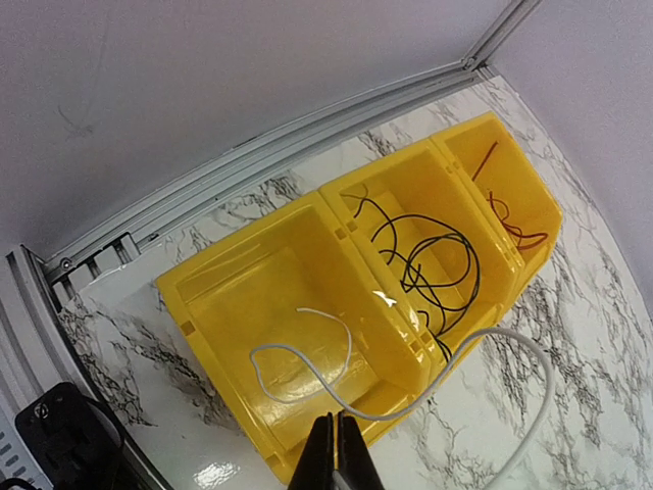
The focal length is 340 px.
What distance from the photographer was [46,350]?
0.20m

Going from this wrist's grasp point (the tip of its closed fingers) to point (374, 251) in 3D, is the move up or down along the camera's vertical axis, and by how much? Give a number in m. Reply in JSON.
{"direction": "up", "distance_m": 0.053}

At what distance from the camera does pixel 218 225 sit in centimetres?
28.1

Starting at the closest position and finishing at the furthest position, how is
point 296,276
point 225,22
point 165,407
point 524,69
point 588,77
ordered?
point 225,22
point 165,407
point 296,276
point 588,77
point 524,69

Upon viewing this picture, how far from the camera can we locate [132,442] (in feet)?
0.67

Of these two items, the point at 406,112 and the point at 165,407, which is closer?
the point at 165,407

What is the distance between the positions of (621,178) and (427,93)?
0.39 meters

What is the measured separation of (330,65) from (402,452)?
38.4 cm

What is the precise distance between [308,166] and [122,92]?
0.18m

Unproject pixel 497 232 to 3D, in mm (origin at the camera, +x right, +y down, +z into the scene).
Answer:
(140, -17, 270)

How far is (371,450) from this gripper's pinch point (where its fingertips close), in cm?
20.6

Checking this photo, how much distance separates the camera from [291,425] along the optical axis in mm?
246

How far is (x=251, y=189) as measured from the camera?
0.982ft

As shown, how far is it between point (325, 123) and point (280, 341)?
250mm

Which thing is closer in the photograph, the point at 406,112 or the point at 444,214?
the point at 444,214

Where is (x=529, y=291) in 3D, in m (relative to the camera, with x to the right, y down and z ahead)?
(0.237, 0.048, 0.369)

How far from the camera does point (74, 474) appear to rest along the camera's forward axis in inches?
6.91

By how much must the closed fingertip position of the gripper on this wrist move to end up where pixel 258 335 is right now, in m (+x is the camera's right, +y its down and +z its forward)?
(-0.059, 0.012, 0.166)

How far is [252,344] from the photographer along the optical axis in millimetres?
256

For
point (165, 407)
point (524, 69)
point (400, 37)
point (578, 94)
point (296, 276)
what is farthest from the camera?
point (524, 69)

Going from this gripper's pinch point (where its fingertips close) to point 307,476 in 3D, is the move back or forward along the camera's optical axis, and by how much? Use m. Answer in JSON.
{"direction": "back", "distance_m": 0.030}

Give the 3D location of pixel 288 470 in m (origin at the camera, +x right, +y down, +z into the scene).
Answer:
(-0.025, 0.124, 0.169)

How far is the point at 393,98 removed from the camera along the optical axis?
1.390 feet

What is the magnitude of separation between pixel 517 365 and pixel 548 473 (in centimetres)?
15.7

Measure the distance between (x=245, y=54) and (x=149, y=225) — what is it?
0.561ft

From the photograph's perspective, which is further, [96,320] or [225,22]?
[96,320]

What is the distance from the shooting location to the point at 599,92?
0.41 metres
